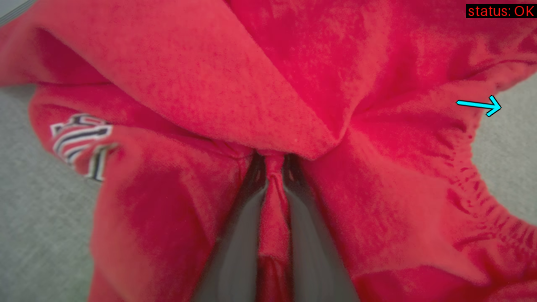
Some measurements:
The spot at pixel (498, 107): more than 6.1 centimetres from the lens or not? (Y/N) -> Y
